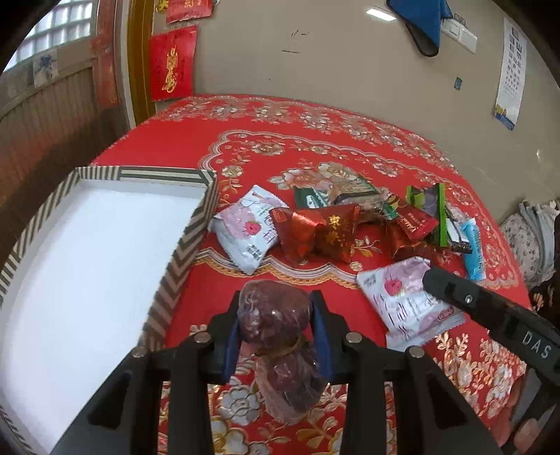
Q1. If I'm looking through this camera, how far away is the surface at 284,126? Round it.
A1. Approximately 38 cm.

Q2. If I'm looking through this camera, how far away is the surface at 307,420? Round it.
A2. Approximately 10 cm.

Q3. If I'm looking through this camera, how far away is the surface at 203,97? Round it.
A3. Approximately 50 cm.

